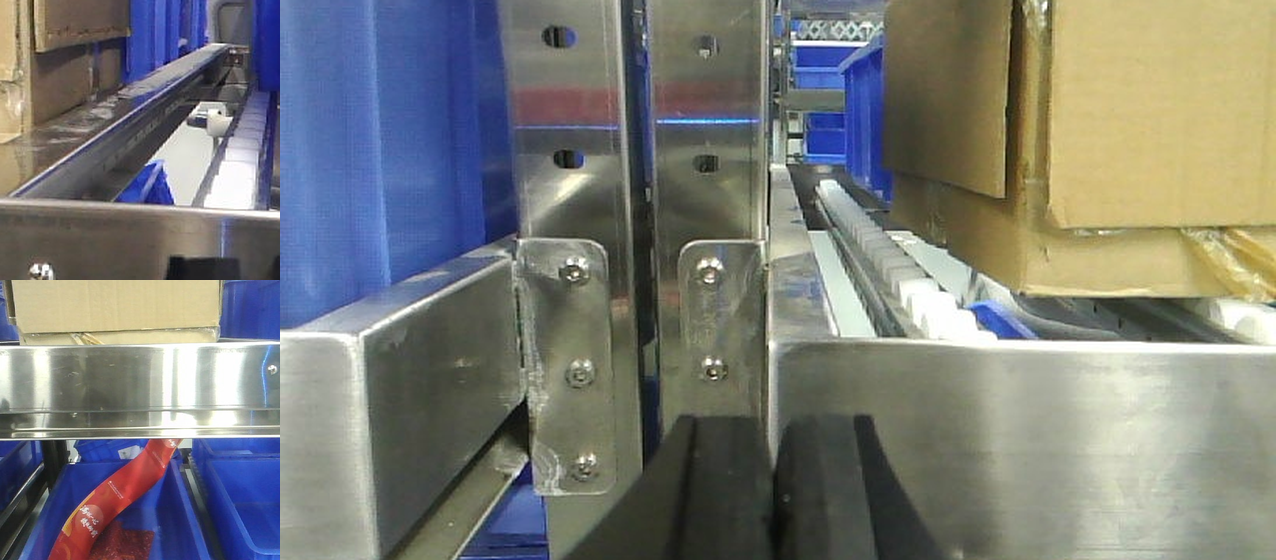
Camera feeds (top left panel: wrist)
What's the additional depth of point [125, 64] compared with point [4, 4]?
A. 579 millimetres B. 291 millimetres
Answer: B
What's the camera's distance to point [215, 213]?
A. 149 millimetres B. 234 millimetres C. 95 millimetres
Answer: B
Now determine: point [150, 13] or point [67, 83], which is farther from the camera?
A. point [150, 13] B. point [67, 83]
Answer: A
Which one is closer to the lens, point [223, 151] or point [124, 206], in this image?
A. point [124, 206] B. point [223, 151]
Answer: A
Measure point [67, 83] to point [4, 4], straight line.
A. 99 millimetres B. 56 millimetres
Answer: A
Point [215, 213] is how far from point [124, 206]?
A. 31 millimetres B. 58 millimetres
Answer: A
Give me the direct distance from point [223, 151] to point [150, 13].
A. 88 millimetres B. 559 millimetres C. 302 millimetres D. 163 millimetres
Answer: C
